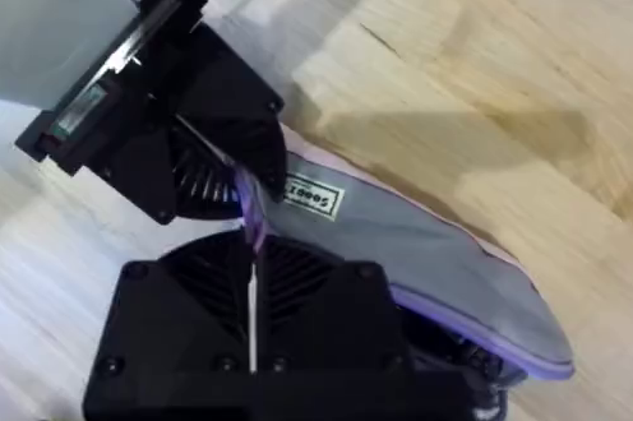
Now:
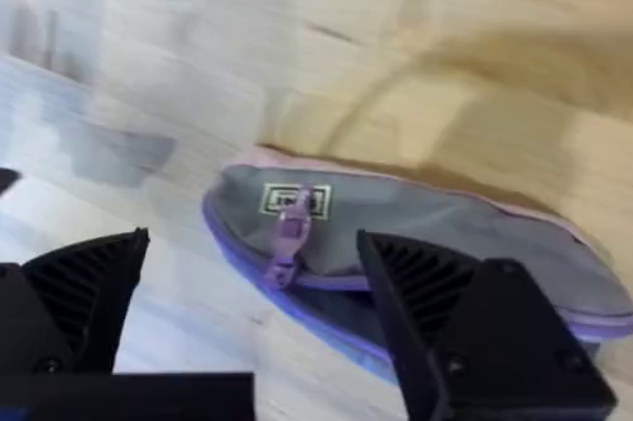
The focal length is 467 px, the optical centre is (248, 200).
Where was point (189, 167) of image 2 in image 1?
hidden
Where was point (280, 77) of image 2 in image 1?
[317, 62]
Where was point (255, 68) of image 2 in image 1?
[296, 46]
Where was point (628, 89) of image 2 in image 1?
[602, 170]
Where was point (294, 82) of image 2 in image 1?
[329, 72]
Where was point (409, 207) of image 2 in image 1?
[415, 216]
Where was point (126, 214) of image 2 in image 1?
hidden
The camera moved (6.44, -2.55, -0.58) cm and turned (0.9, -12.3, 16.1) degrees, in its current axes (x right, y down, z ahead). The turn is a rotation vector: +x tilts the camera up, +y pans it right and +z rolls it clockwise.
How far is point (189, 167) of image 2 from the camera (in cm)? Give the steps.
Same point in image 1: hidden, so can't triangulate
Depth by eye ~ 34.6 cm
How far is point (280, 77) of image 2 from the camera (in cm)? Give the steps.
Same point in image 1: (317, 62)
Lens distortion: small
Corrected for the turn = (317, 62) rotated by (-0.9, 12.3, -16.1) degrees = (379, 35)
Disparity in x = 379 - 280 = 99 px
Pixels from centre = 379 - 248 = 131 px
Depth = (focal length * move right - pixels from centre * move ahead) / disparity = (467 * 6.44 - 131 * (-0.58)) / 99 = (3007.48 - (-75.98)) / 99 = 3083.46 / 99 = 31.1 cm
